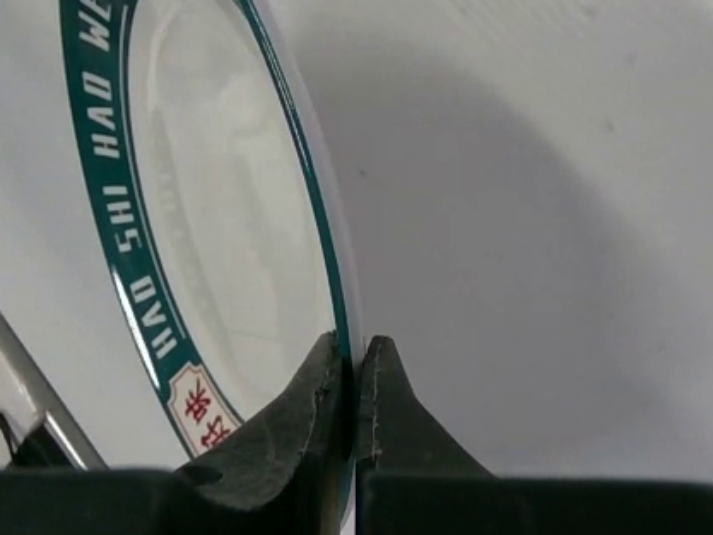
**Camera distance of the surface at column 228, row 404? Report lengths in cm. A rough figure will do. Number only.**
26

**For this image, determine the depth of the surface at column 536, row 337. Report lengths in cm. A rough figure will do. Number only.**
23

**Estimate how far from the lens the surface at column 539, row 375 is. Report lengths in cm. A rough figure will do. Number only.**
23

